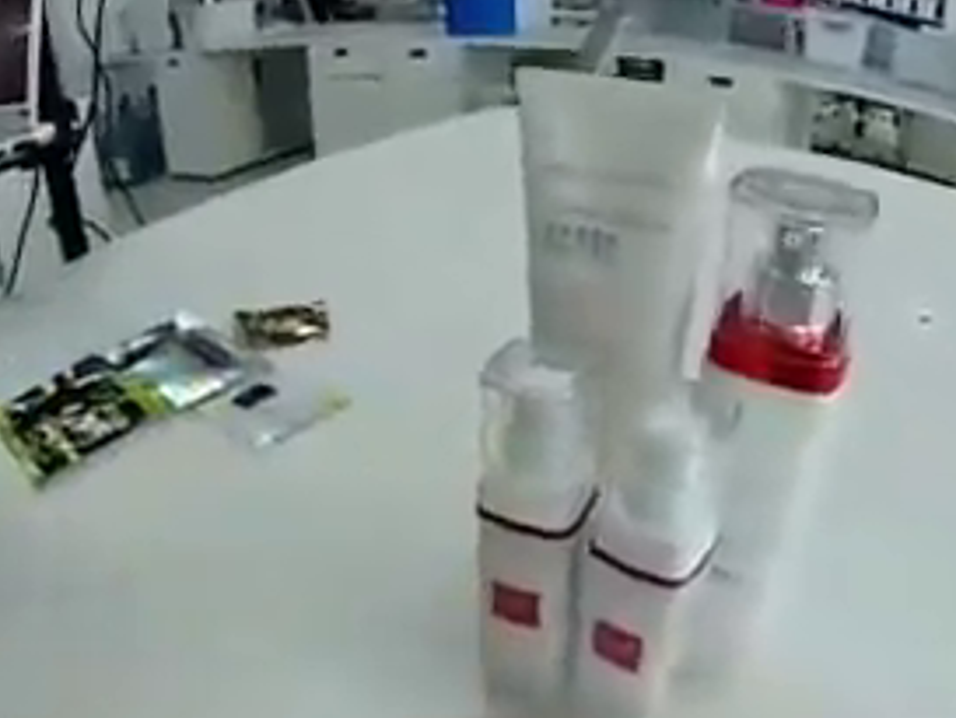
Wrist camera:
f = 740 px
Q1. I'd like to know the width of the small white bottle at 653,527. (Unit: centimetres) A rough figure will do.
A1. 3 cm, roughly.

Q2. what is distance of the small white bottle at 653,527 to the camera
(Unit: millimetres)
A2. About 174 mm.

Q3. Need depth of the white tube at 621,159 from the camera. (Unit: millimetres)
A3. Roughly 185 mm from the viewpoint.

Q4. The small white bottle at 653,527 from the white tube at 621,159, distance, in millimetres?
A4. 97 mm or so.

